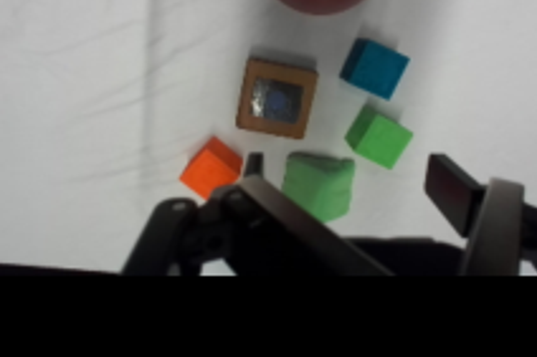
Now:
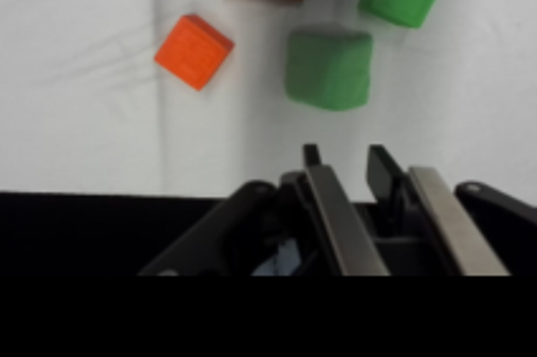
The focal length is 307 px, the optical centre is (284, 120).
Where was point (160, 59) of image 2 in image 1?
[184, 179]
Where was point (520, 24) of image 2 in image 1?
[472, 159]
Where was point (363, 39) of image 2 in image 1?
[347, 166]
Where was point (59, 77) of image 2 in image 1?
[93, 176]
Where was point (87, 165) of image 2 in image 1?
[104, 248]
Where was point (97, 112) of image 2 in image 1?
[121, 205]
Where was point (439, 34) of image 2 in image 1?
[408, 162]
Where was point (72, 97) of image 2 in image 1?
[101, 192]
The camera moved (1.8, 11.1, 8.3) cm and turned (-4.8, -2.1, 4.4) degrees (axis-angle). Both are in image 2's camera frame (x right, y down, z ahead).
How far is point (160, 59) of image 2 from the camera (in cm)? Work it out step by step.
In image 1: (184, 179)
Lens distortion: small
Corrected for the turn = (184, 179) rotated by (4.8, 2.1, -4.4) degrees = (201, 159)
Shift in y = 159 - 59 = 100 px
Pixels from centre = 159 - 120 = 39 px
Depth = (focal length · move down - pixels from centre · move ahead) / shift = (307 · 11.1 - 39 · 8.3) / 100 = (3407.7 - 323.7) / 100 = 3084 / 100 = 30.8 cm
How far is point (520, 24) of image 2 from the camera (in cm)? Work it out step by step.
In image 1: (472, 159)
Lens distortion: small
Corrected for the turn = (472, 159) rotated by (4.8, 2.1, -4.4) degrees = (488, 119)
Shift in y = 119 - 24 = 95 px
Pixels from centre = 119 - 120 = -1 px
Depth = (focal length · move down - pixels from centre · move ahead) / shift = (307 · 11.1 - (-1) · 8.3) / 95 = (3407.7 - (-8.3)) / 95 = 3416 / 95 = 36.0 cm
